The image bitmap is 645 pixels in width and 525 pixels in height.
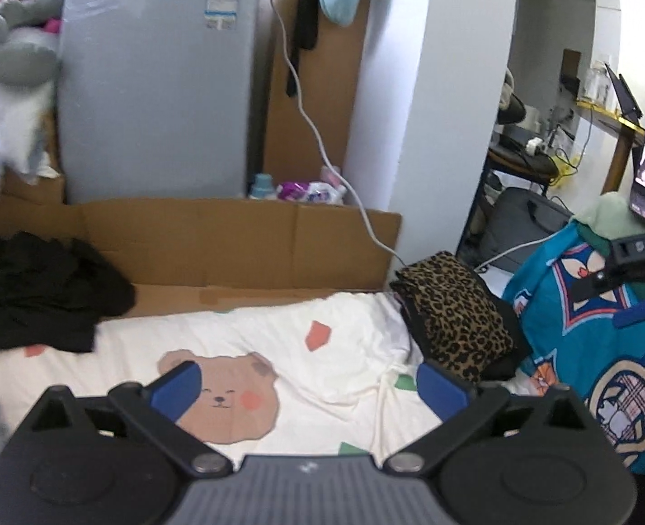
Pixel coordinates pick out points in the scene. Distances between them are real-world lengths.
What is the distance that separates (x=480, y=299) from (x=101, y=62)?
0.94 meters

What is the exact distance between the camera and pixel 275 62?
0.78m

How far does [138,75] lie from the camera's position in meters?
0.54

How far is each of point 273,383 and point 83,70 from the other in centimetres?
75.1

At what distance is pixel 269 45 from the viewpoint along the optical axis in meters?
0.76

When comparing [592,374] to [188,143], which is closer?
[592,374]

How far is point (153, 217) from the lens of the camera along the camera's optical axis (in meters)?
0.68

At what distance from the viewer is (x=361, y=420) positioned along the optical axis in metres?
0.51

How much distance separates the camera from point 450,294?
25.81 inches

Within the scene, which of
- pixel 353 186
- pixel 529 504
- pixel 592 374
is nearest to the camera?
pixel 529 504

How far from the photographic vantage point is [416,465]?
0.06m

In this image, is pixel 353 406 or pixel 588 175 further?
pixel 588 175

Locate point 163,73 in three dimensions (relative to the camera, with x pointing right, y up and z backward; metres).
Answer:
(-0.316, 0.393, -0.558)

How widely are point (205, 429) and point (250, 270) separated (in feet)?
1.30

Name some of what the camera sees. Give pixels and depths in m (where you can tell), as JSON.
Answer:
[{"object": "white cable", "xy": [312, 124]}, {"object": "cardboard wall", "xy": [221, 242], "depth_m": 0.727}, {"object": "white bear-print sheet", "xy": [266, 341], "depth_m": 0.627}, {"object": "black garment", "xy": [36, 296], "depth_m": 0.505}, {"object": "folded leopard-print garment", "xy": [452, 310], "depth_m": 0.618}, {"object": "grey appliance", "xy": [153, 88], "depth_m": 0.570}]

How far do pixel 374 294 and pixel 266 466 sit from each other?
29.18 inches

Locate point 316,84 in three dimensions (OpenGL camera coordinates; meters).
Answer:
(-0.013, 0.492, -0.847)

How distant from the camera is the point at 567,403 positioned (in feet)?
0.23
